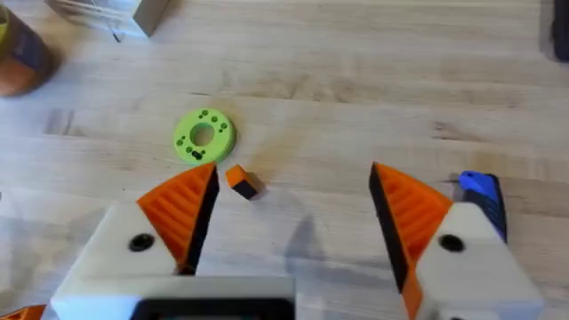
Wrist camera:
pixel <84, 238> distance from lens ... 46.5 centimeters.
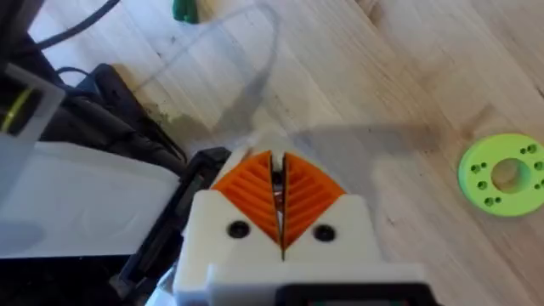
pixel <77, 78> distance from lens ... 41.2 centimeters.
